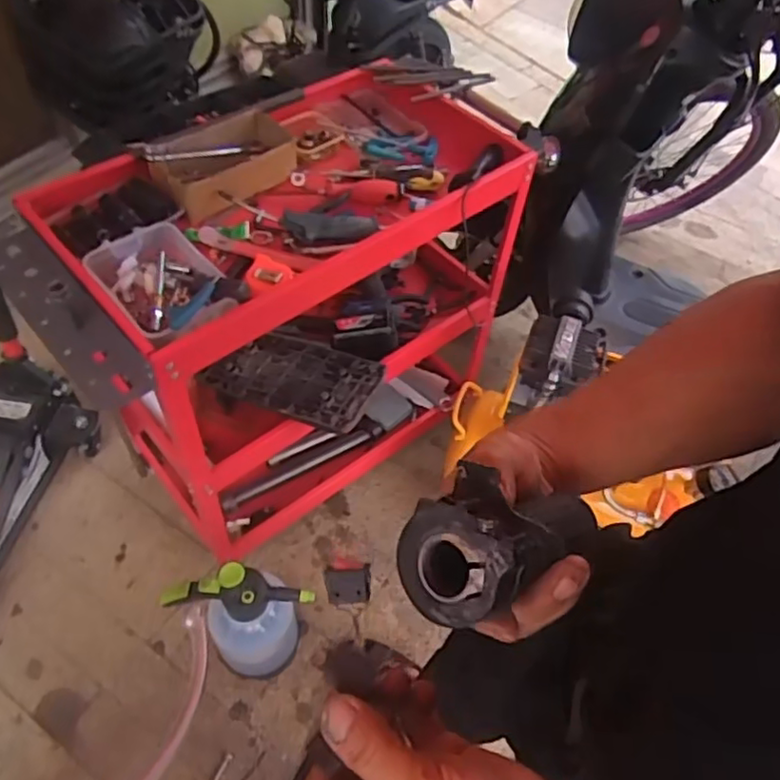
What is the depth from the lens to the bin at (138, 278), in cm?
82.2
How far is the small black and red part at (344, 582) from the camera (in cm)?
29.9
